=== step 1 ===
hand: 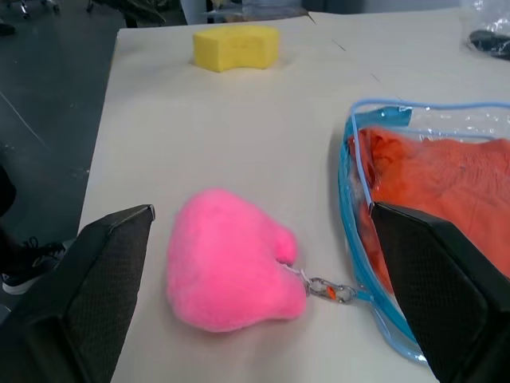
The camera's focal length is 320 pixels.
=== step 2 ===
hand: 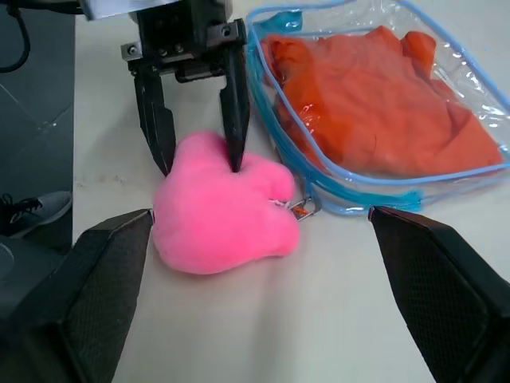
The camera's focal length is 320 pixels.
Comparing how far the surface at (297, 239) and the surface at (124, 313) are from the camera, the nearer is the surface at (124, 313).
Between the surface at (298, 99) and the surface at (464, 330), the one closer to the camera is the surface at (464, 330).
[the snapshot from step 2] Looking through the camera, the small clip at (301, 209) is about 215 millimeters away.
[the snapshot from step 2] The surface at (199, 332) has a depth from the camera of 169 millimeters.
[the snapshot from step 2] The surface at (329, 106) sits 243 millimeters from the camera.
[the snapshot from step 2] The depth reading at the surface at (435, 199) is 219 millimeters.
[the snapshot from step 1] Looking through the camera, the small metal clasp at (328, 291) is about 209 millimeters away.
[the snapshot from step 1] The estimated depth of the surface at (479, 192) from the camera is 239 millimeters.
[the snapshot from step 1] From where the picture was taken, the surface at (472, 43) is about 553 millimeters away.
